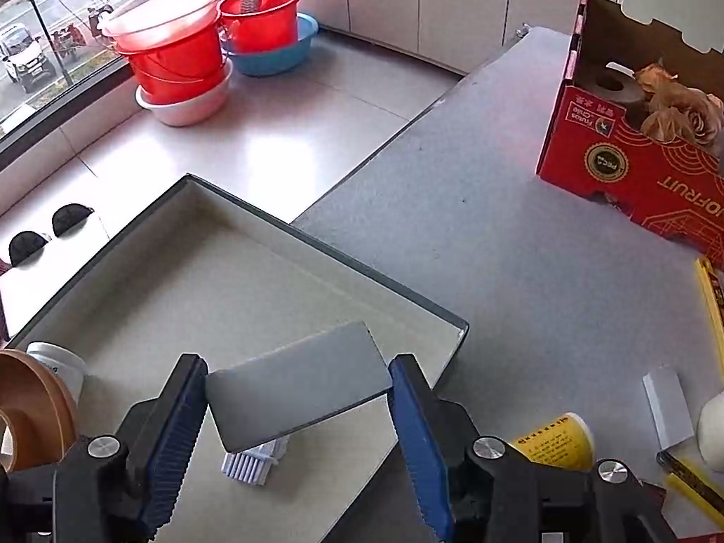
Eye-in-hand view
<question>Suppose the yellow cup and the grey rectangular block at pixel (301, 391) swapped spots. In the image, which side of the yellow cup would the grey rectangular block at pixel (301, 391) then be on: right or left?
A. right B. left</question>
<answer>A</answer>
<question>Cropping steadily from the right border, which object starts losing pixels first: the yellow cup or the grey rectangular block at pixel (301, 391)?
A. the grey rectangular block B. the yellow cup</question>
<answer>B</answer>
